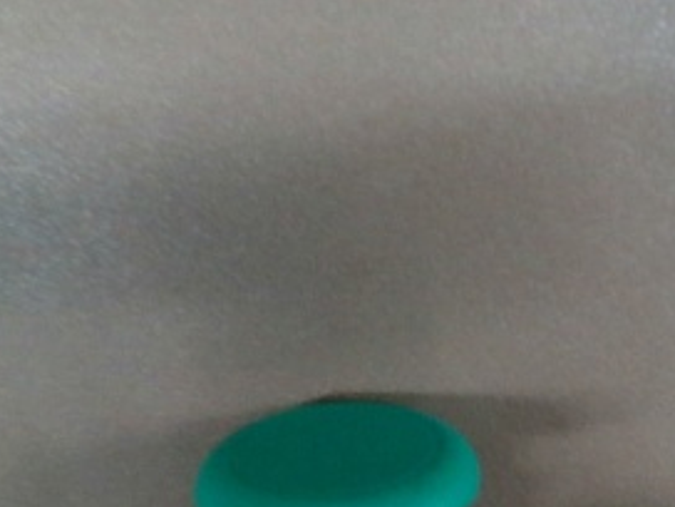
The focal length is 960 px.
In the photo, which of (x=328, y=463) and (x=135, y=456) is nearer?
(x=328, y=463)

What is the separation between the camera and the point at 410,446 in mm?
134

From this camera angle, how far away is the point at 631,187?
0.440 ft

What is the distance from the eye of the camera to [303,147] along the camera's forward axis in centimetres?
14.2

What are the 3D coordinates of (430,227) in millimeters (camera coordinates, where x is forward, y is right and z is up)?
(140, 14, 4)

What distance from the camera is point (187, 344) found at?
0.493 ft

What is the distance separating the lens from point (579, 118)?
13.4 centimetres

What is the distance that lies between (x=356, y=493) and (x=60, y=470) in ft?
0.186

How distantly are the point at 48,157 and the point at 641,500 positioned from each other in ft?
0.339

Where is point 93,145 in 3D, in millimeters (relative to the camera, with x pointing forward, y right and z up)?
(147, -35, 16)

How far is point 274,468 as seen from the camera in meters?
0.133

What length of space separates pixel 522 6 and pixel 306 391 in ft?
0.213

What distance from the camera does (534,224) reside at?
0.138 m

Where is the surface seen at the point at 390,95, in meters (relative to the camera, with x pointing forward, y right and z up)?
(0.138, 0.008, 0.022)

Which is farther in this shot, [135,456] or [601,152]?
[135,456]

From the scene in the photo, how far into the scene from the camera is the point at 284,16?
0.455 feet

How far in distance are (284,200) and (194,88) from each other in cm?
2.0

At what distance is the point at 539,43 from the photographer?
0.133 metres

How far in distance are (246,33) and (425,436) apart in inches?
2.45
